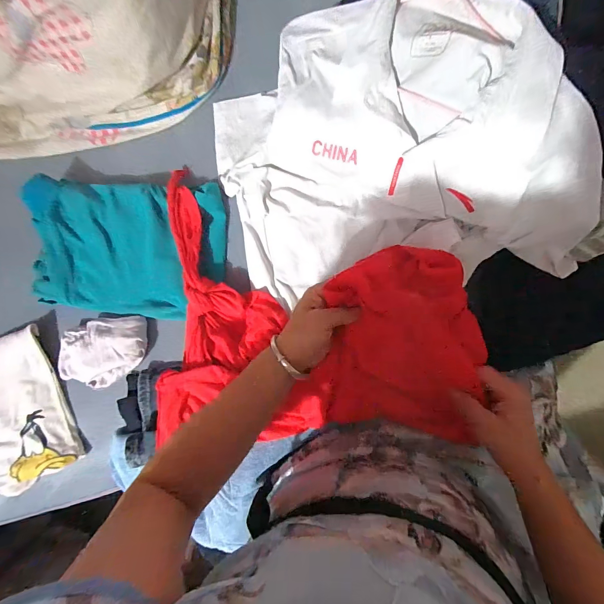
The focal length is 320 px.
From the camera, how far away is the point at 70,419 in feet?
1.760

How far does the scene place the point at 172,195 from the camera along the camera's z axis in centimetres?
50.1

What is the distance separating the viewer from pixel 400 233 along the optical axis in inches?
17.98

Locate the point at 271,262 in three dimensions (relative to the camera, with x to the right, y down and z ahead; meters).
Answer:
(-0.046, -0.060, 0.493)

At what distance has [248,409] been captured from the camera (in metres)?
0.370

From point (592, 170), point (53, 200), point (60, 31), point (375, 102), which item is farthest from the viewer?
point (53, 200)

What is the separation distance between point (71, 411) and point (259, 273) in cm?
39.4

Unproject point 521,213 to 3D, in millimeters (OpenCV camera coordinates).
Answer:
(254, -102, 376)

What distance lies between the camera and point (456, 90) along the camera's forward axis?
360mm

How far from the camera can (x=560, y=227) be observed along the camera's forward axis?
378 millimetres

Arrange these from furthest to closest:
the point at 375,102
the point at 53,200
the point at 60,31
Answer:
the point at 53,200 > the point at 60,31 > the point at 375,102

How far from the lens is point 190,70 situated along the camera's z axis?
51.6 centimetres

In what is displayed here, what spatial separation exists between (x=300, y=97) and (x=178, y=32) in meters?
0.230

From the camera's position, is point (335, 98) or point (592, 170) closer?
point (592, 170)

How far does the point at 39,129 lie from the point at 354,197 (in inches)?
22.04

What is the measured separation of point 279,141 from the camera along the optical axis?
17.88 inches

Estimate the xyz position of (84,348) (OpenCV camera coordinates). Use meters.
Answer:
(-0.340, 0.072, 0.506)

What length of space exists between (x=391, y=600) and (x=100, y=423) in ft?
1.689

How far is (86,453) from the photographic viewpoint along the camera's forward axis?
533mm

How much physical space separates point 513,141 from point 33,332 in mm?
714

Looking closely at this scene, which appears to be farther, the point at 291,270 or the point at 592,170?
the point at 291,270

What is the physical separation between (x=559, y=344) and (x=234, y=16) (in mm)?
726
